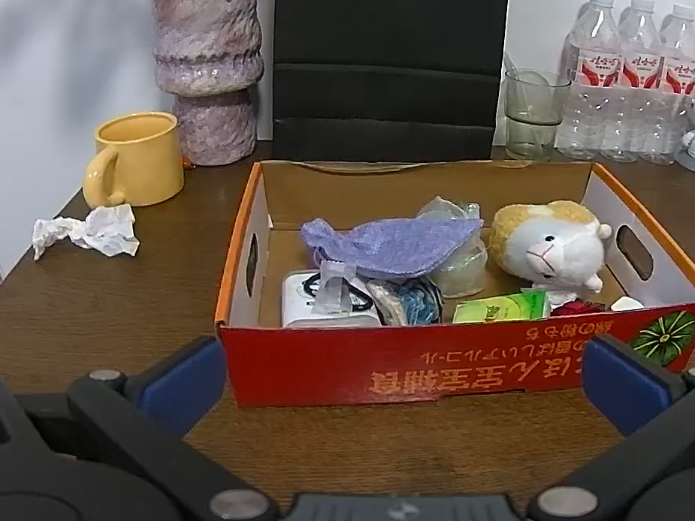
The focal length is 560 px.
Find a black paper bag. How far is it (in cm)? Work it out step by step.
Position in the image: (388, 22)
Edge pixels: (273, 18), (504, 34)
Size in pixels = sqrt((504 - 273)^2 + (34 - 18)^2) = 232 px
Actual size ≈ 25.3 cm
Distance = focal length * actual size / size in pixels = 560 * 25.3 / 232 = 61.1 cm
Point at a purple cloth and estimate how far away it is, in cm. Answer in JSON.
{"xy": [400, 245], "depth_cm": 41.5}
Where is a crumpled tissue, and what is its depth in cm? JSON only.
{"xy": [89, 231], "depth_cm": 48.2}
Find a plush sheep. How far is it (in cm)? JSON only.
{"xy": [555, 245], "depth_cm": 39.6}
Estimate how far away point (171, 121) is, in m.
0.585
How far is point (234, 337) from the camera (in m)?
0.301
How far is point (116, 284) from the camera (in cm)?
43.7
